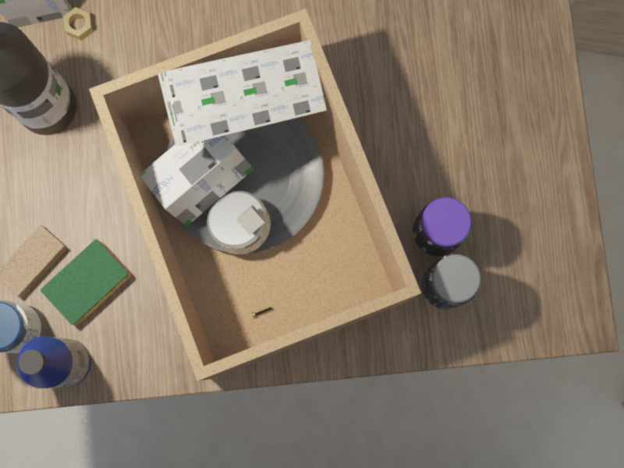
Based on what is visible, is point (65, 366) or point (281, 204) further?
point (281, 204)

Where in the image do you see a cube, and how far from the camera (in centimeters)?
(250,219), 130.8 centimeters

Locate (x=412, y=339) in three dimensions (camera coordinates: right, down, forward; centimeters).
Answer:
(14.3, 15.0, 138.3)

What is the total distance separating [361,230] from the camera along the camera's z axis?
4.596 ft

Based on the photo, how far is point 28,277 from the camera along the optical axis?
136.8cm

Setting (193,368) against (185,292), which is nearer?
(193,368)

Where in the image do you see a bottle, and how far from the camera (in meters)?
(53, 362), 1.225 meters

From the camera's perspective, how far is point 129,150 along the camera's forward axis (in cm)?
131.6

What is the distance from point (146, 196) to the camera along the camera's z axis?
1308 mm

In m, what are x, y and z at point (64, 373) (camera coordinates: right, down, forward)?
(-0.317, 0.178, 1.245)

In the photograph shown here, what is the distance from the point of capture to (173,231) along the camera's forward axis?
4.592ft

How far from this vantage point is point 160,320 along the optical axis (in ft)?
4.545

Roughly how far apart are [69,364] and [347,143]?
458mm

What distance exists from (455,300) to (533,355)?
184 millimetres

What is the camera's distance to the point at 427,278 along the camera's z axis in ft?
4.353

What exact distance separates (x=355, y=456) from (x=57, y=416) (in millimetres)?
629

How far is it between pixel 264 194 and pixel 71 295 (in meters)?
0.306

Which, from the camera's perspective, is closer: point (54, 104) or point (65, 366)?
point (65, 366)

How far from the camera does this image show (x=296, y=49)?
125.8 centimetres
